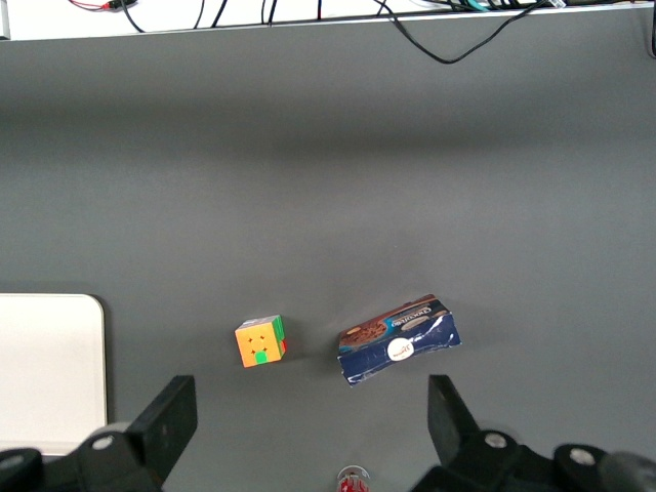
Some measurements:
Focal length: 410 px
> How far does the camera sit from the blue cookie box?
About 52.1 centimeters from the camera.
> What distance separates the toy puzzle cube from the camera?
56.5 centimeters from the camera.
